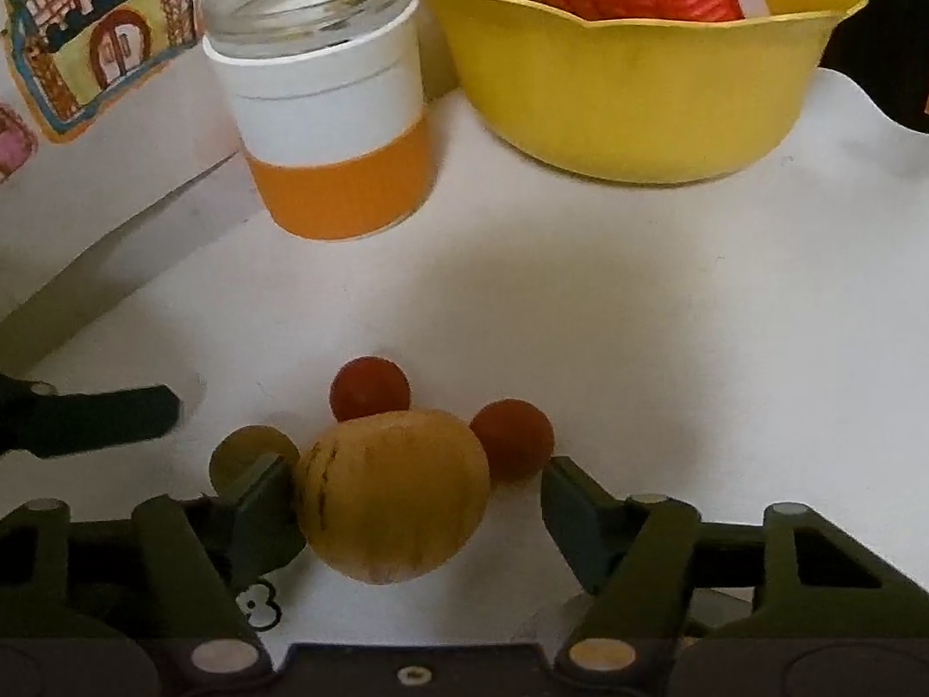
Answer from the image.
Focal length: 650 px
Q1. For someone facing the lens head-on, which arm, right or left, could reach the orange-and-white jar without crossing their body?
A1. right

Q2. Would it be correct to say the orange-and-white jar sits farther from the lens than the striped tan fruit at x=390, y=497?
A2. yes

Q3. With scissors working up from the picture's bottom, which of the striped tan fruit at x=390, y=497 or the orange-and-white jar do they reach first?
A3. the striped tan fruit

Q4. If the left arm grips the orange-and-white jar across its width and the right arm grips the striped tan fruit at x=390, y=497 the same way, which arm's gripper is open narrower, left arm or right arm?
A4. right arm

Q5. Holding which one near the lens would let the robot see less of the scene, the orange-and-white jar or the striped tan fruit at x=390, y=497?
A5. the orange-and-white jar

